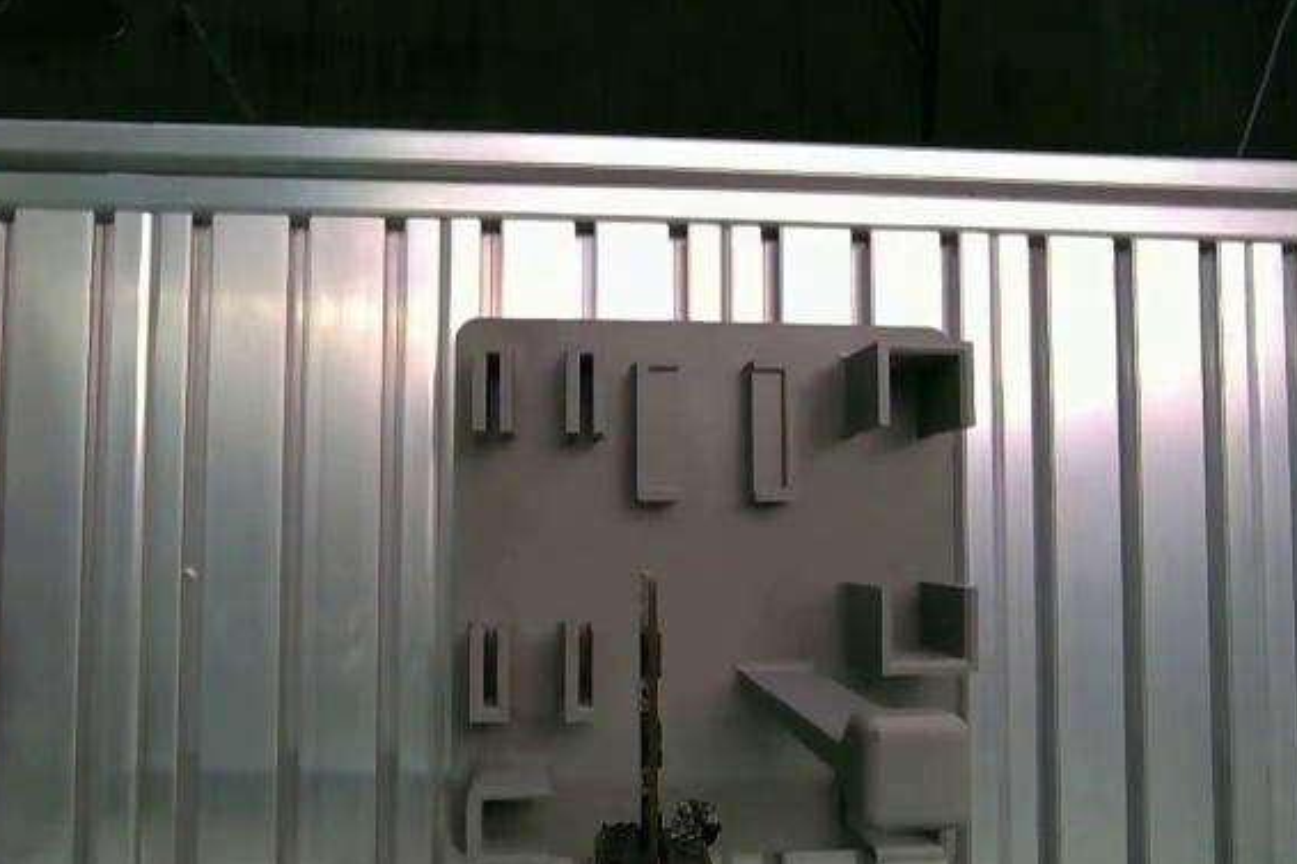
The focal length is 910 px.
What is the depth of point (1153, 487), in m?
0.391
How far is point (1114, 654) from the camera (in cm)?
38.6
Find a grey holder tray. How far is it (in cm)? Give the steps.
Position in the image: (764, 466)
Endpoints: (454, 595), (975, 595)
Apparent span = 975 - 454 = 521 px
Real span ~ 20.1 cm
Distance = focal length * real span / apparent span = 910 * 20.1 / 521 = 35.1 cm
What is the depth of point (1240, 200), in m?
0.402
